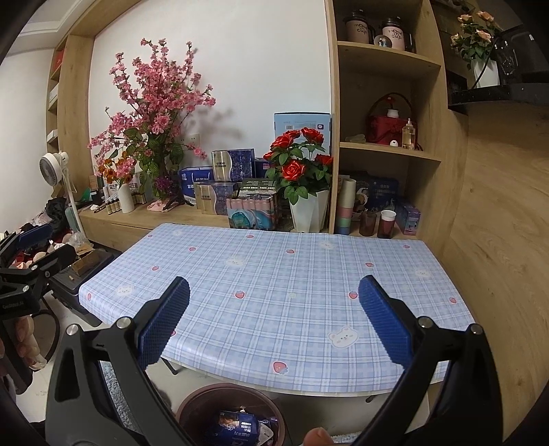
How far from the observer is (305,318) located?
1.471 feet

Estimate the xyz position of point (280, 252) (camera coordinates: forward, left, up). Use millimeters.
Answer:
(710, -18, -110)

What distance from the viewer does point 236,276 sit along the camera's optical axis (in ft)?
1.95

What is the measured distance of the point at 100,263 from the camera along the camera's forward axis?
0.92 m

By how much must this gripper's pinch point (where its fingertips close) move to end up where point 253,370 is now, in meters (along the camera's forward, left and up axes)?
(0.200, 0.043, -0.252)

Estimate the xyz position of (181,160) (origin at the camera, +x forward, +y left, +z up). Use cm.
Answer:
(123.9, 60.6, 38.8)

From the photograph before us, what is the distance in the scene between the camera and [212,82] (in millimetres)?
1002

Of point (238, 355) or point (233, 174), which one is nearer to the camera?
point (238, 355)

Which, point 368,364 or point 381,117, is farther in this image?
point 381,117

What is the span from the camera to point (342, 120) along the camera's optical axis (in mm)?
909

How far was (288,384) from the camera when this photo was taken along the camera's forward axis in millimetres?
303

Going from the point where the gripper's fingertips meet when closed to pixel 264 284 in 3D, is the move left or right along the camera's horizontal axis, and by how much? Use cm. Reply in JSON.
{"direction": "left", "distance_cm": 3.1}

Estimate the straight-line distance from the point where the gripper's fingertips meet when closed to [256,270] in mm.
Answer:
509

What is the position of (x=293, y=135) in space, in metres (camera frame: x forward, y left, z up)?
(0.764, -0.071, 0.324)

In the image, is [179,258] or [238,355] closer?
[238,355]

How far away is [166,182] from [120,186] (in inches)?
13.84

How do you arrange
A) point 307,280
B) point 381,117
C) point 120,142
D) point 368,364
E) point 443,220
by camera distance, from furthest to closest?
point 120,142, point 381,117, point 443,220, point 307,280, point 368,364

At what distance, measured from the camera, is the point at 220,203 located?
1059 mm

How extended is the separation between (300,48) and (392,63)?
50.4cm

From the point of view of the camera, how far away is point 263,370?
0.33 meters

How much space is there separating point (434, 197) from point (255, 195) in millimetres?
778

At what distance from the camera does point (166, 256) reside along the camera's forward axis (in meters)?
0.68

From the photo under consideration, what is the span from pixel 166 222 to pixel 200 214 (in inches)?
7.76

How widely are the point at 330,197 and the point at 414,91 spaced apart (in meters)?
0.70

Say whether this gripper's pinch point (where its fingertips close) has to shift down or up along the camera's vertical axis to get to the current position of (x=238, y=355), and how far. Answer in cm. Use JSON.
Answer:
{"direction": "down", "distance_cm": 23.7}

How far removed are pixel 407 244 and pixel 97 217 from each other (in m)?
1.90

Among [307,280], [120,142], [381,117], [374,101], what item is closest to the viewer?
[307,280]
